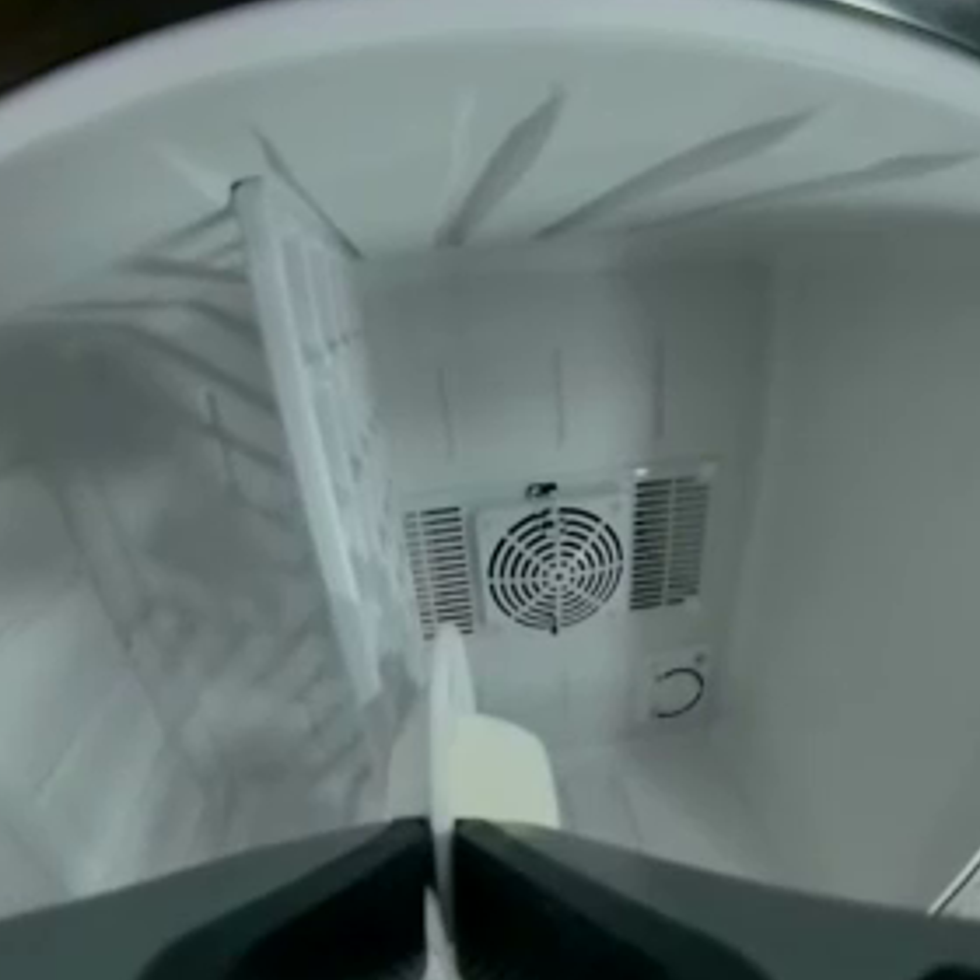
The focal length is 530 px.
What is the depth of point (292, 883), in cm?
7.3
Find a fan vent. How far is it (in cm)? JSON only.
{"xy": [670, 505], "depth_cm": 29.3}
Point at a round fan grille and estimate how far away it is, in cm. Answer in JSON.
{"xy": [554, 572], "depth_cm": 29.8}
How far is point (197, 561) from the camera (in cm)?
29.2
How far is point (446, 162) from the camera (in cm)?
8.3
